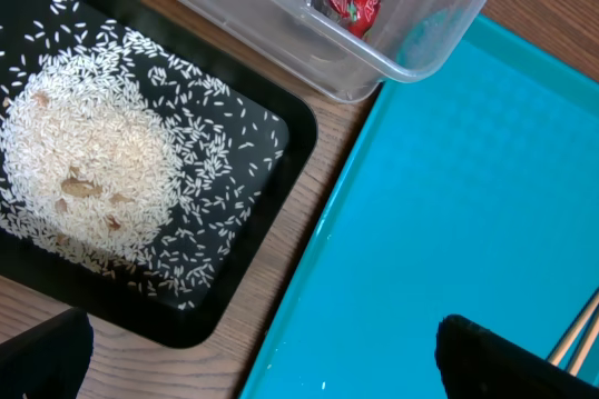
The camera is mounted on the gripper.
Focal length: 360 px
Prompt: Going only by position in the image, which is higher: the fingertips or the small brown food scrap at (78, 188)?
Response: The small brown food scrap at (78, 188).

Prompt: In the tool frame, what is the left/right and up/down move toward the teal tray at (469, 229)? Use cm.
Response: 17.0 cm right / 8.2 cm down.

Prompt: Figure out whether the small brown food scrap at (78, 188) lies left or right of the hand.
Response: Left.

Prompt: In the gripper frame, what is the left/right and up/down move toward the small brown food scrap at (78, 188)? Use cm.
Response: 13.1 cm left / 3.1 cm down.

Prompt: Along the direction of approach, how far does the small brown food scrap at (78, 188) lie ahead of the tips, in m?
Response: 0.159 m.

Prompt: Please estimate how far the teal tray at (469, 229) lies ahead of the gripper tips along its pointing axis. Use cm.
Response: 19.0 cm.

